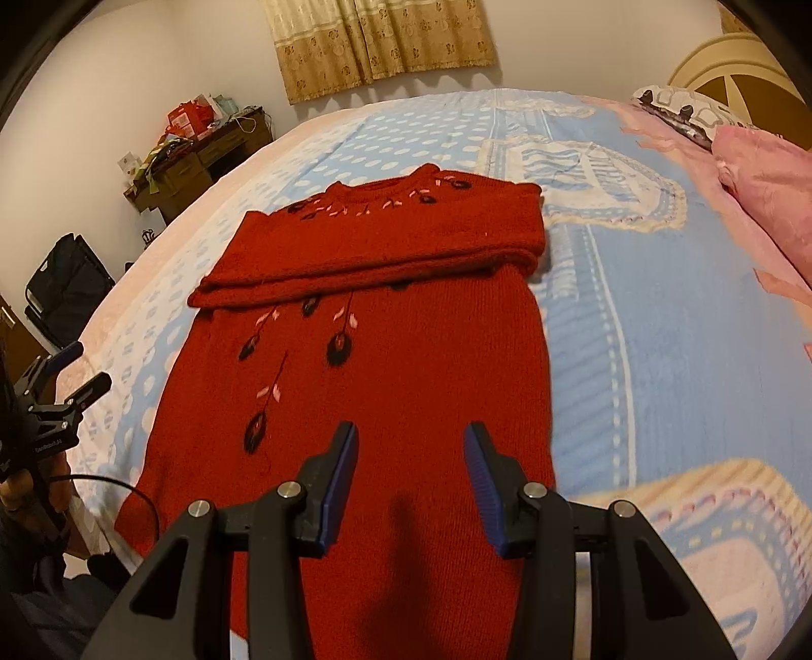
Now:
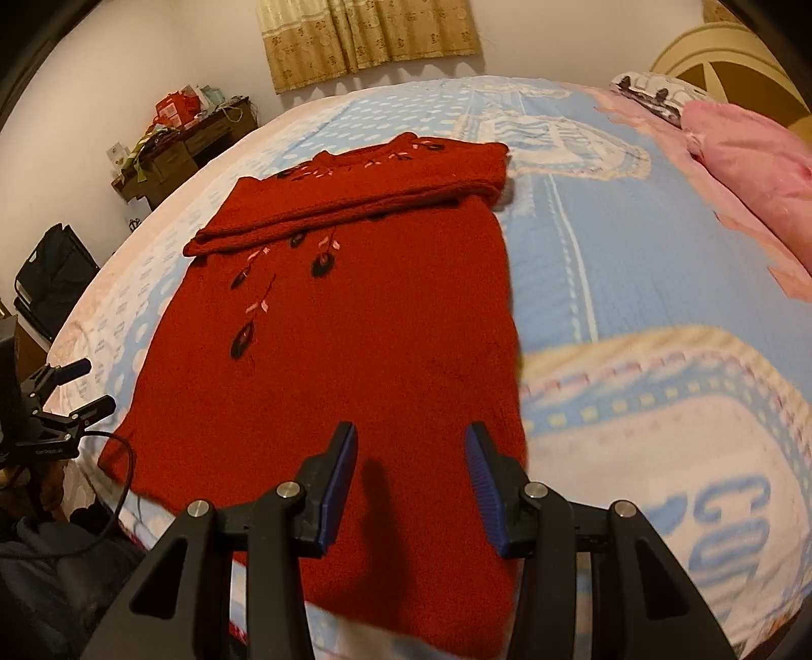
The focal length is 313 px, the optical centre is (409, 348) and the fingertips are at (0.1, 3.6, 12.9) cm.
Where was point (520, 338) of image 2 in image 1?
[557, 479]
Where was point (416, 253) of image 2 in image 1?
[445, 346]
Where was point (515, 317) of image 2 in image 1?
[554, 448]
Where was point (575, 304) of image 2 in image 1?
[618, 434]
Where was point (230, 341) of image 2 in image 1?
[242, 428]
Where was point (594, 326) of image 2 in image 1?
[634, 467]
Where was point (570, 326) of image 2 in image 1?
[610, 465]
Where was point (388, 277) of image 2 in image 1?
[413, 378]
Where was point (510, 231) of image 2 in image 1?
[550, 319]
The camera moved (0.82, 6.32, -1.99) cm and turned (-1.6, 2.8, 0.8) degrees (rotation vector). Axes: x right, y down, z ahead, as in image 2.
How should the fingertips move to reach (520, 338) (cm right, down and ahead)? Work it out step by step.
In image 1: (557, 479)
Lens distortion: too large to triangulate
Estimated depth ≈ 15.5 cm
Right of the camera ≈ 5.8 cm
Down from the camera ≈ -0.5 cm
Offset = (right, down, depth) − fingertips = (5.8, -0.5, 15.5) − (0.1, 3.6, 12.9) = (5.7, -4.1, 2.6) cm
Between the fingers? no
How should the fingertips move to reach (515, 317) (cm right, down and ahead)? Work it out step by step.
In image 1: (554, 448)
Lens distortion: too large to triangulate
Estimated depth ≈ 16.4 cm
Right of the camera ≈ 5.9 cm
Down from the camera ≈ -1.7 cm
Offset = (right, down, depth) − fingertips = (5.9, -1.7, 16.4) − (0.1, 3.6, 12.9) = (5.8, -5.3, 3.5) cm
Between the fingers? no
